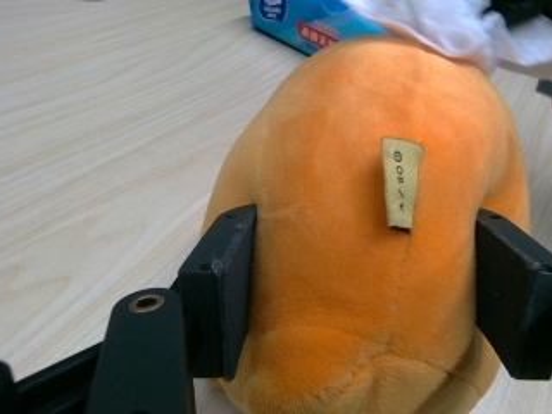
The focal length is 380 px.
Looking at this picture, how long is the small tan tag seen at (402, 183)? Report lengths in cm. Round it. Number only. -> 2
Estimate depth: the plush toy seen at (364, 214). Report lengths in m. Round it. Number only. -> 0.08
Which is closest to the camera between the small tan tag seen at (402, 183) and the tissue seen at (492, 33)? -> small tan tag
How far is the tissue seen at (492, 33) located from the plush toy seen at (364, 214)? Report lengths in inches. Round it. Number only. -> 3
